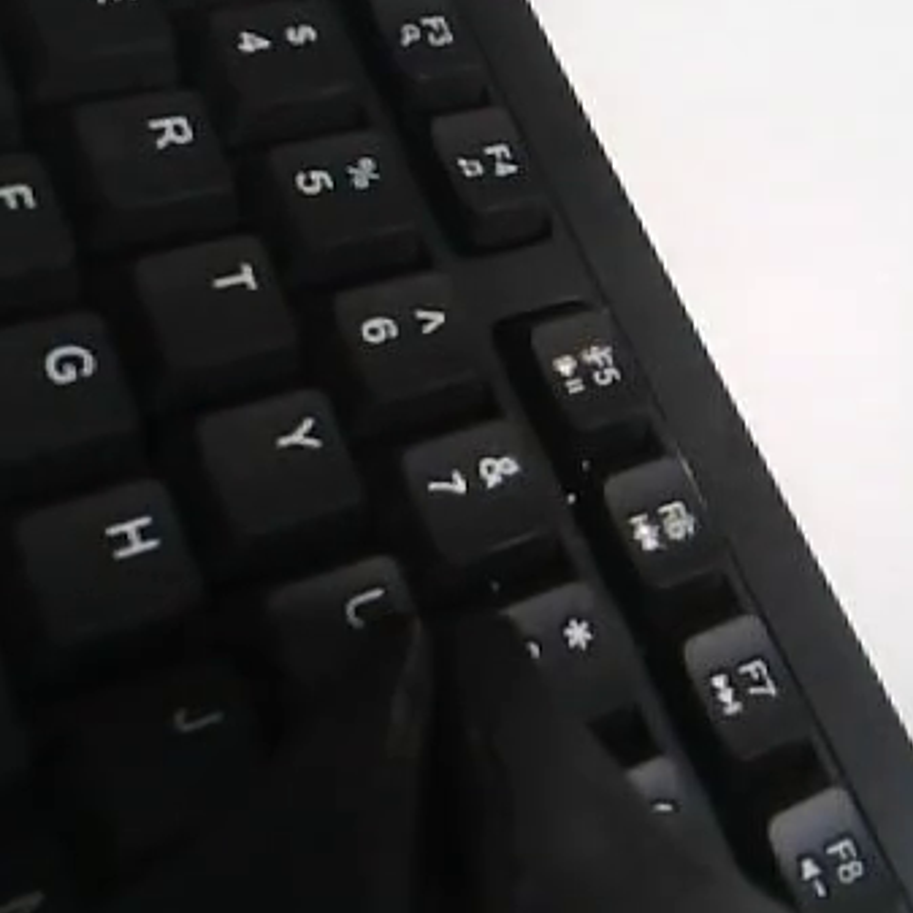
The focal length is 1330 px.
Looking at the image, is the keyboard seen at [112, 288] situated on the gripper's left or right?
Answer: Relative to my fingers, the keyboard seen at [112, 288] is on my left.
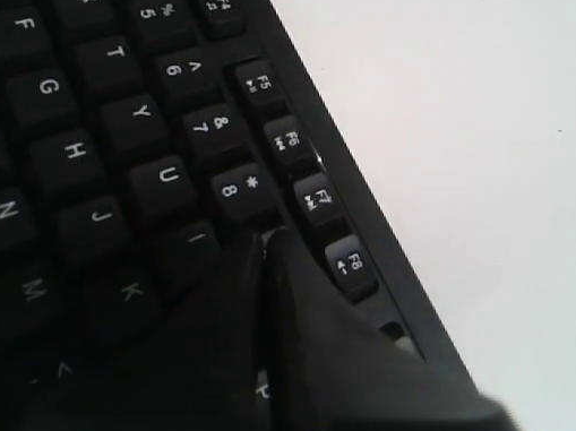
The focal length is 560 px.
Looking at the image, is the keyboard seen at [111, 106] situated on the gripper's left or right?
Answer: Relative to my fingers, the keyboard seen at [111, 106] is on my left.
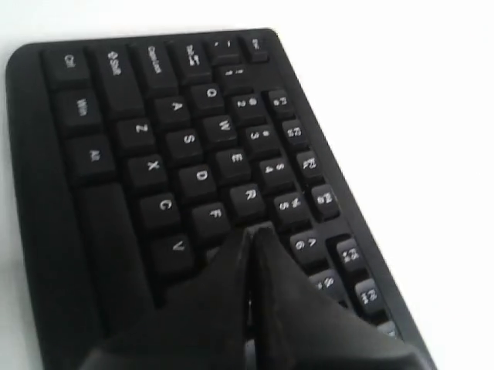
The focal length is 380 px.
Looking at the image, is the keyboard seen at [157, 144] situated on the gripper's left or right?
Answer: Relative to my fingers, the keyboard seen at [157, 144] is on my left.
